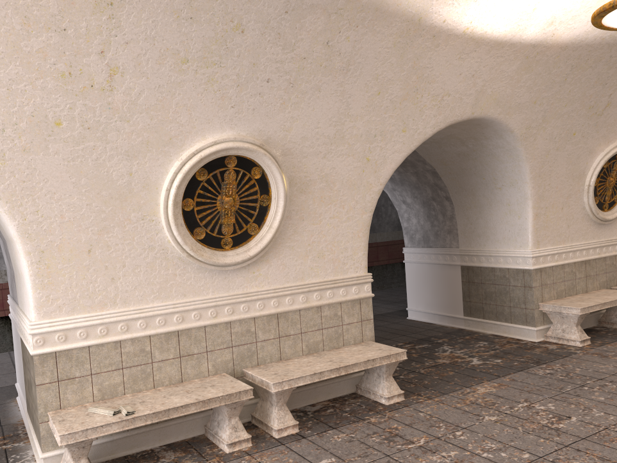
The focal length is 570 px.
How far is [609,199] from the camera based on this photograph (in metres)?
8.62

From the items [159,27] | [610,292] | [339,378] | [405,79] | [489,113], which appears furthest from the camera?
[610,292]

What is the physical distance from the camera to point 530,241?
754 cm

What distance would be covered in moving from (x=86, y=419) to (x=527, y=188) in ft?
19.1

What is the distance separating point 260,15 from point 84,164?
5.77 feet

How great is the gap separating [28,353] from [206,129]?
2433 millimetres

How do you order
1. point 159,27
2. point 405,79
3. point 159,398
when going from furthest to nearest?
1. point 405,79
2. point 159,398
3. point 159,27

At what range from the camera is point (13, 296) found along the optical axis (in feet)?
19.8

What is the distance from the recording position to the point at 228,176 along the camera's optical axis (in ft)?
16.5

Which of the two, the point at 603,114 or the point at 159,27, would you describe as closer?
the point at 159,27

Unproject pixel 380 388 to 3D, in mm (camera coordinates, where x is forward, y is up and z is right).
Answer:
(5645, -1563, 722)

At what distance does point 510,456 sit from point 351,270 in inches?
95.9

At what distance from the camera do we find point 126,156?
179 inches

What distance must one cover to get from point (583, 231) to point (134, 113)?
6509 mm

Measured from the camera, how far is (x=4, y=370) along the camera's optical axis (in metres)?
8.16

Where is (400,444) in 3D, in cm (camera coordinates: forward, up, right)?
(459, -173, 75)

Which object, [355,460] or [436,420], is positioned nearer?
[355,460]

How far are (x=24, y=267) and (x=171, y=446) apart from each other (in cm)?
194

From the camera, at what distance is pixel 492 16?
5229 millimetres

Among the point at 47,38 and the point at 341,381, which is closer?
the point at 47,38

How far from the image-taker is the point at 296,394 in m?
5.66

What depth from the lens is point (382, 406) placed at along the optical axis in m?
5.51

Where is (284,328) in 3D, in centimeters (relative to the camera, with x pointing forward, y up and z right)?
(560, -95, -23)
